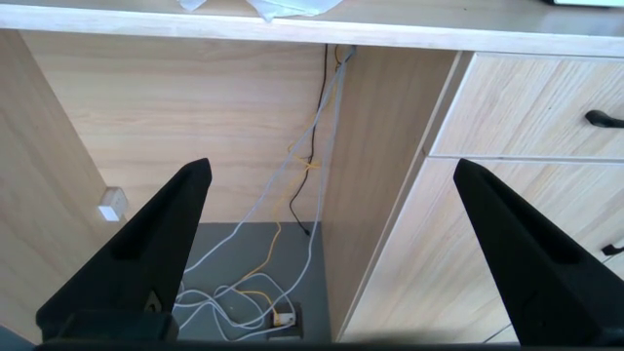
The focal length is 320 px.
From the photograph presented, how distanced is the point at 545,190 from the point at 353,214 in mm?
349

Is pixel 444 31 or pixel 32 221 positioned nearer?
pixel 444 31

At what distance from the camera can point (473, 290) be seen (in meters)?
0.635

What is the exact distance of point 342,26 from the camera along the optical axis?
277mm

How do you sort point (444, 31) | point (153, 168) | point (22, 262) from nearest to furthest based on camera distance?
point (444, 31) < point (22, 262) < point (153, 168)

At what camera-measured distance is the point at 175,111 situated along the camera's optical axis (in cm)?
85.0

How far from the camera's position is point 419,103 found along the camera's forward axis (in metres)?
0.391

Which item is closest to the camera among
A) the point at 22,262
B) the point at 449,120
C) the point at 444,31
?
the point at 444,31

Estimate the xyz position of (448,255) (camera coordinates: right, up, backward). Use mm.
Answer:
(236, -116, -538)

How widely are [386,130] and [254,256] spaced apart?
766 mm

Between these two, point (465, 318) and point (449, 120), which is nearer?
point (449, 120)

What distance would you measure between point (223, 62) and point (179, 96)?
0.501 feet

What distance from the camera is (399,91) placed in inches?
17.64

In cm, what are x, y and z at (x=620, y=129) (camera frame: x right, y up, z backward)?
(37.7, 7.0, -38.2)

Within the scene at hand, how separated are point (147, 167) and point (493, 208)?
3.447 feet

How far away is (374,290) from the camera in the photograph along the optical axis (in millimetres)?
622

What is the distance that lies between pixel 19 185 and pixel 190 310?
1.844 ft

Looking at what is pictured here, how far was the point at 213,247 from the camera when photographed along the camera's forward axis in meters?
1.140

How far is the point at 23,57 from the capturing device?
2.318ft

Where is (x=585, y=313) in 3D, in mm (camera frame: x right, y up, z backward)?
(60, -27, -69)

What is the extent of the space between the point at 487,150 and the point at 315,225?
0.836m

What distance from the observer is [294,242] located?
1157mm

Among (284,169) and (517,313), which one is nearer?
(517,313)
